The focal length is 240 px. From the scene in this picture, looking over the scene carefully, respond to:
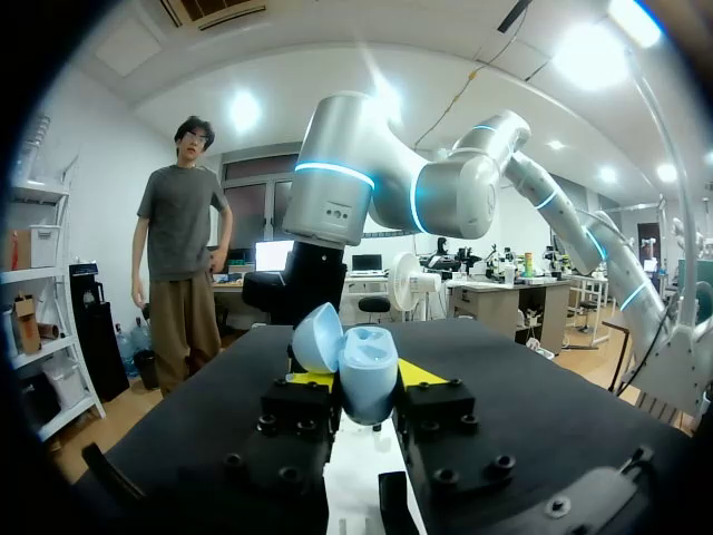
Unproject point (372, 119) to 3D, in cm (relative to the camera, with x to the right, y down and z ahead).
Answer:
(0.6, -17.6, 22.9)

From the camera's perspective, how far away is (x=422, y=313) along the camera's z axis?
4.185 ft

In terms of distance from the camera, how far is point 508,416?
21.5 cm

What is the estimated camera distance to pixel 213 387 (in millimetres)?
289

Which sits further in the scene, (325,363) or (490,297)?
(490,297)

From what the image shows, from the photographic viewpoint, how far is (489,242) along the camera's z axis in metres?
2.76

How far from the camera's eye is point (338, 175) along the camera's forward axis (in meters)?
0.22

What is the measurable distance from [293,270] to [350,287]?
2.13 meters

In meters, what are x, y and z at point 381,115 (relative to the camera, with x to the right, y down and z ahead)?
(0.018, -0.193, 0.241)

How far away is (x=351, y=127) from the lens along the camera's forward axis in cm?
22.1

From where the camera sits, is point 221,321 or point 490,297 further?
point 221,321

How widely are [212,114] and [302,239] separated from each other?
8.632 feet

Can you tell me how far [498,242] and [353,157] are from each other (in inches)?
122.57

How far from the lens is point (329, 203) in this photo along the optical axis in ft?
0.74

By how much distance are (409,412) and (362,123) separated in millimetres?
265

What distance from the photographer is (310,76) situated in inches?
56.90

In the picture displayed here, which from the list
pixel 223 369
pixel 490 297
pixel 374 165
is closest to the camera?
pixel 374 165

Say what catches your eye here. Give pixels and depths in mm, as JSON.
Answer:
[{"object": "case", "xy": [368, 372], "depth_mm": 90}, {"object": "lid", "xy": [318, 337], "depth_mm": 95}]
